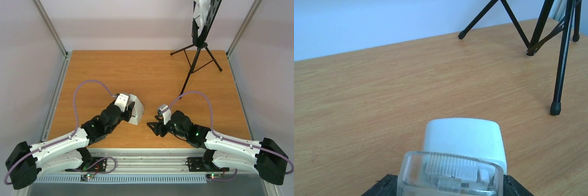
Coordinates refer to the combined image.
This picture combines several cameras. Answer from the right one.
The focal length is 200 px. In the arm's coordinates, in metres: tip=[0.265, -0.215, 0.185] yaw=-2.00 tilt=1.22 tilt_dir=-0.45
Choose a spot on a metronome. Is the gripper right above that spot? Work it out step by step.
Metronome: pixel (461, 144)
Going straight down, the gripper lands at: (448, 187)
Gap right in the image ≈ 0.005 m
Gap up in the image ≈ 0.010 m
Image right, in the arm's axes = (cos(yaw), sin(yaw)) = (cos(-2.00), sin(-2.00)) = (-0.416, -0.909)
Image up, in the arm's axes = (-sin(yaw), cos(yaw)) = (0.909, -0.416)
Move = gap right × image right + gap up × image up = 0.005 × (-0.416, -0.909) + 0.010 × (0.909, -0.416) = (0.007, -0.009) m
New position = tip + move = (0.265, -0.215) + (0.007, -0.009) = (0.272, -0.224) m
Length of the move = √(0.007² + (-0.009)²) = 0.011 m
Lined up (within 0.02 m)? 0.011 < 0.02, so yes
